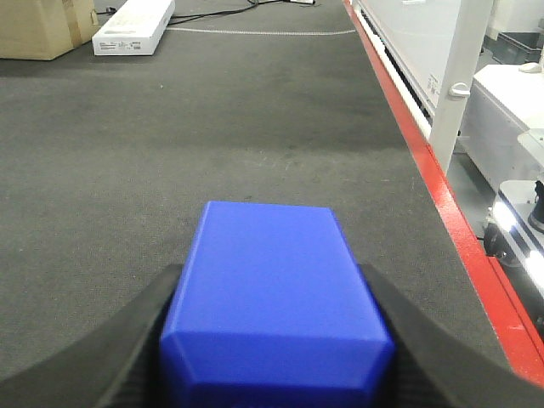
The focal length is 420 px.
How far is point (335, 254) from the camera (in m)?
0.112
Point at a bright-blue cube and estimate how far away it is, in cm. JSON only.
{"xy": [274, 326], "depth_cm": 8.6}
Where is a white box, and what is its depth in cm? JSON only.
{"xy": [133, 31], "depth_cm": 105.2}
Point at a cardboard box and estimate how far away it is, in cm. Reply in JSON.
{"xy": [38, 29], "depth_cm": 95.8}
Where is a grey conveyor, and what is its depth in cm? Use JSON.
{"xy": [117, 146], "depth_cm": 64.6}
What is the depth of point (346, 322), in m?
0.089
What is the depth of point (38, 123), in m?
0.709
